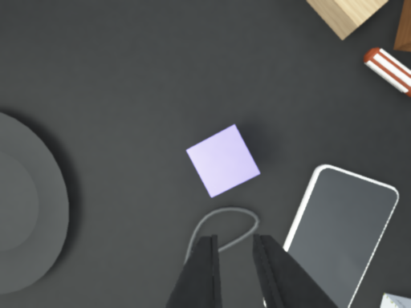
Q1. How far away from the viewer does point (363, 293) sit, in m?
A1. 0.207 meters.

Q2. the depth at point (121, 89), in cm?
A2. 21.9 centimeters.

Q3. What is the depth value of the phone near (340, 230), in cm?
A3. 19.7 centimeters.

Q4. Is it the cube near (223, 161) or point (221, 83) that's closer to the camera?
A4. The cube near (223, 161).

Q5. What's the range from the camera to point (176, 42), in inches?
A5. 8.2 inches.

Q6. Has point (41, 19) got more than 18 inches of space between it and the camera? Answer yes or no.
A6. No.

